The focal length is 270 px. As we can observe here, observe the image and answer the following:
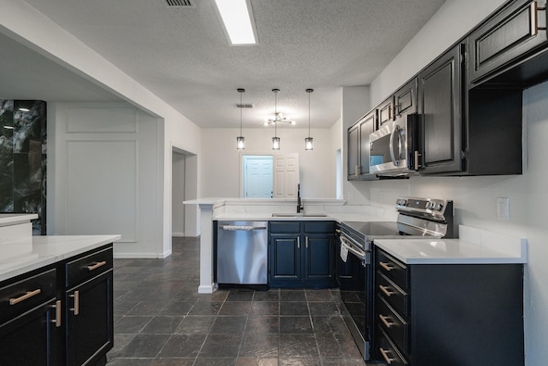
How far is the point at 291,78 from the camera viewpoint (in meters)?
3.70

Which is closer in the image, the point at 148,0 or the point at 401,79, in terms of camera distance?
the point at 148,0

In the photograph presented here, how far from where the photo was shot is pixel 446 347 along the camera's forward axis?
1.39 m

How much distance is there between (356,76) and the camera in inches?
142

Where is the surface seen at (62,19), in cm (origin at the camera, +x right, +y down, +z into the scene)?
(-187, -144, 246)

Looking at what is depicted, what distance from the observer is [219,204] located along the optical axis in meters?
3.62

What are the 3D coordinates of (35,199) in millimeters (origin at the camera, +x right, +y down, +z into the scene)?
(-3934, 275, 4590)

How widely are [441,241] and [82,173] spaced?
5.32 meters

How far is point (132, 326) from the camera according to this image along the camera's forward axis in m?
2.50

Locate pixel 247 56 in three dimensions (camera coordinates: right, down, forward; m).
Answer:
(-0.29, -1.42, 3.06)

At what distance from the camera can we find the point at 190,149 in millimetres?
6148

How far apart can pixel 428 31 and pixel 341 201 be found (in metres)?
2.24

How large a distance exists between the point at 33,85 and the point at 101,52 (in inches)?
71.1

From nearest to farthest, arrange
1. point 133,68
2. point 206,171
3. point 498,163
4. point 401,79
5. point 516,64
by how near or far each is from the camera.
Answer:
point 516,64
point 498,163
point 401,79
point 133,68
point 206,171

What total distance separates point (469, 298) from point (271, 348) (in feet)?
4.72

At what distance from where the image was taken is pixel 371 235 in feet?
6.58

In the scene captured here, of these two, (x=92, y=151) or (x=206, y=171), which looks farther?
(x=206, y=171)

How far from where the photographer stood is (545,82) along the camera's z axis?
4.25 feet

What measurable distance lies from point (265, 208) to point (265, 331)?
1.81 m

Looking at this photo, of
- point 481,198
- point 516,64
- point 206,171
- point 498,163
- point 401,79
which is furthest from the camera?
point 206,171

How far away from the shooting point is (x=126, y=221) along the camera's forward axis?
4.76m

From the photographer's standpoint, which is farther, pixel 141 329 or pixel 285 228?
pixel 285 228

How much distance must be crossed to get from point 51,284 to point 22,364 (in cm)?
35
